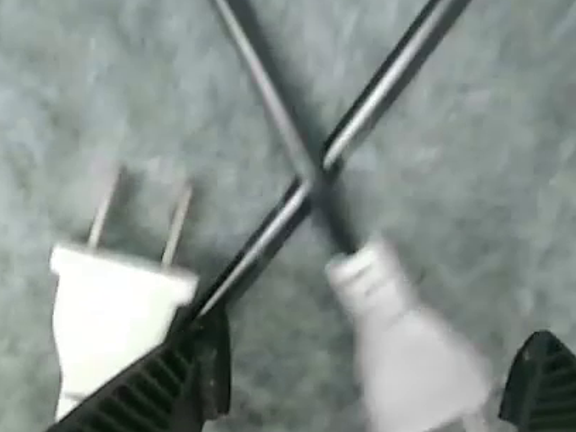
i need the depth for the surface at (554, 153)
[cm] Digits only.
12.8
Give the depth of the surface at (185, 291) relative to the camera. [cm] Digits only.
11.4
How far into the scene is the surface at (448, 226), counting from the camera? [cm] Digits only.
12.9
is the surface at (541, 226) closer than 6 cm to the camera
No.
At what distance from the camera does the surface at (384, 143) appear? [cm] Digits only.
12.1
Taking depth into account, what's the distance between the surface at (448, 226) and the surface at (185, 291)? [cm] Digits only.
5.4
Give me the depth of the surface at (369, 198). [cm] Digits only.
12.4
Based on this photo, what's the distance between the surface at (435, 109) and the surface at (384, 143)? [cm] Digits only.
1.1
